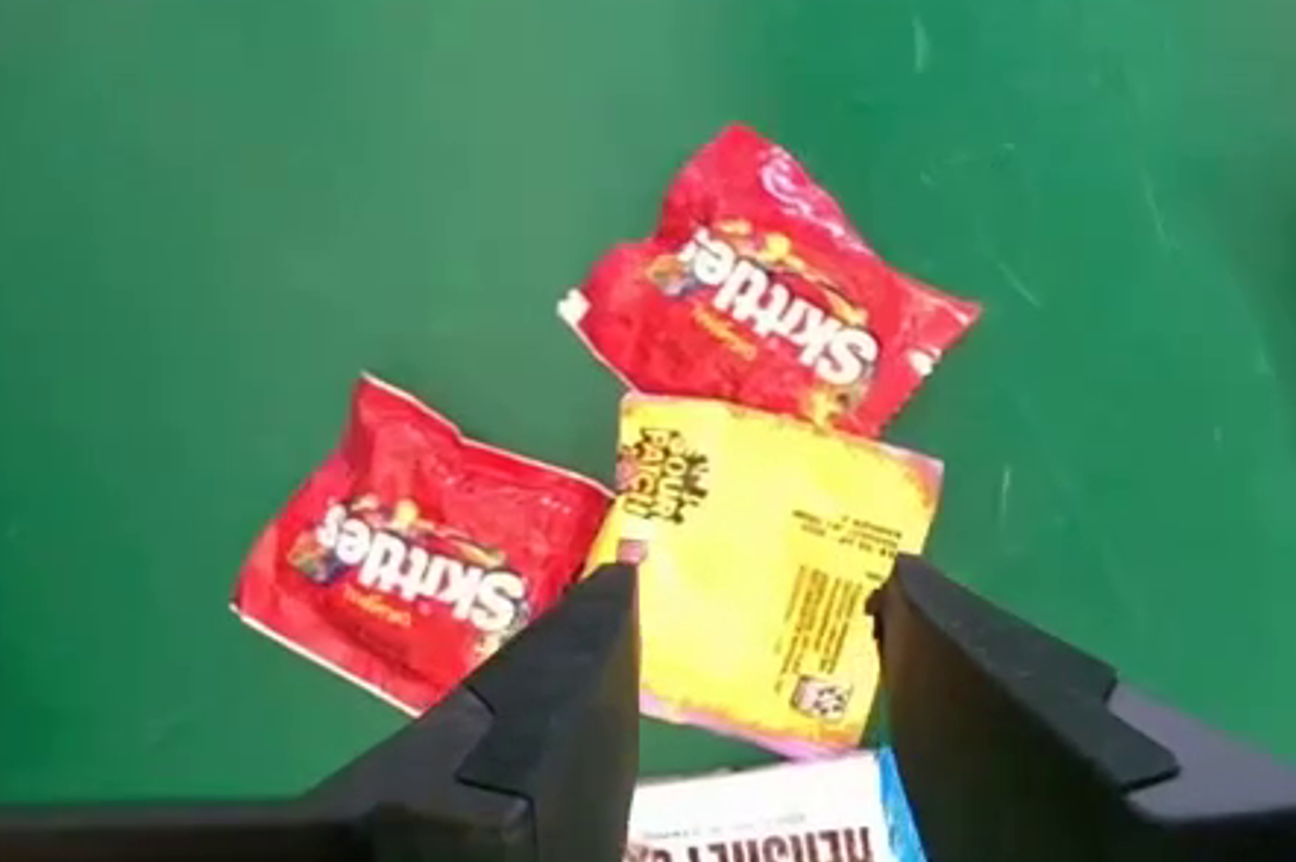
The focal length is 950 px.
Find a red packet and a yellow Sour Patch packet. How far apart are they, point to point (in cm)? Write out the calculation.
Red packet: at (423, 543), depth ≈ 23.7 cm
Yellow Sour Patch packet: at (769, 511), depth ≈ 22.5 cm
Gap across the image ≈ 8.6 cm
Depth gap = 23.7 − 22.5 = 1.2 cm
Distance = √(gap across the image² + depth gap²) = √(8.6² + 1.2²) = 8.7 cm
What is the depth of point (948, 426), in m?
0.23
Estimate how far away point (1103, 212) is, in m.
0.23
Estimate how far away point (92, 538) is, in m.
0.26
